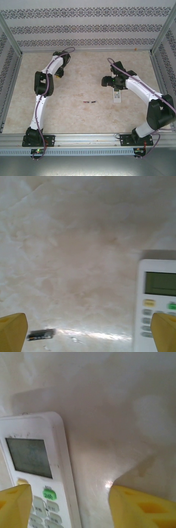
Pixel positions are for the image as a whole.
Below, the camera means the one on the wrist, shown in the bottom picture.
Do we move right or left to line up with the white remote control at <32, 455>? left
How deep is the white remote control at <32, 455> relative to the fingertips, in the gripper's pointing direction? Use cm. 1.3
